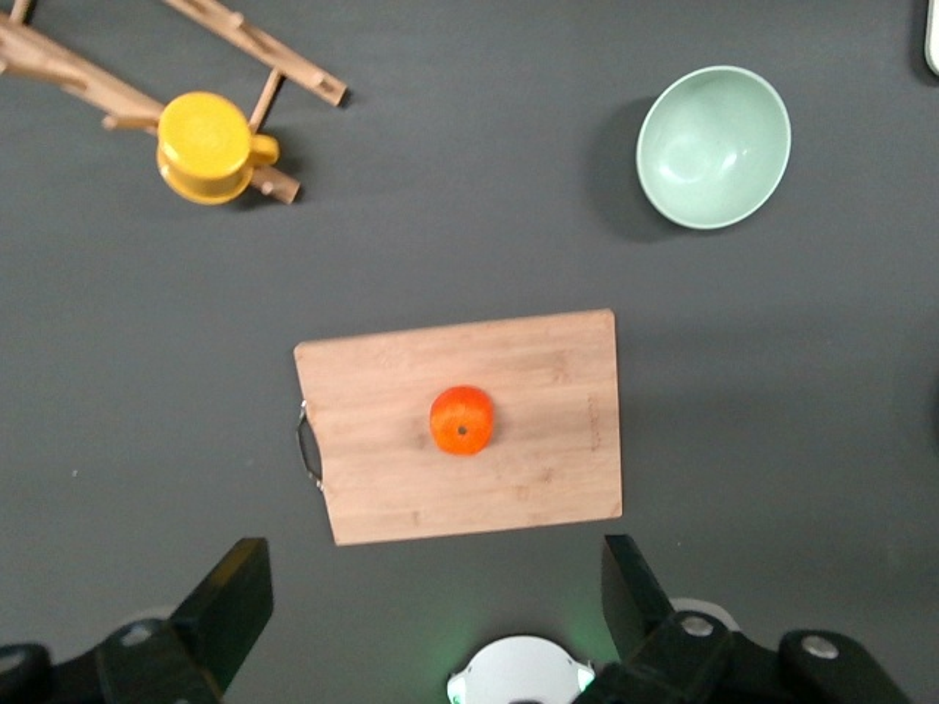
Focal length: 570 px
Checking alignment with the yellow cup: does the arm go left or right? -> Left.
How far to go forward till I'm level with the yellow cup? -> 29.8cm.
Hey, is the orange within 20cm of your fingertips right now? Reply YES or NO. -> NO.
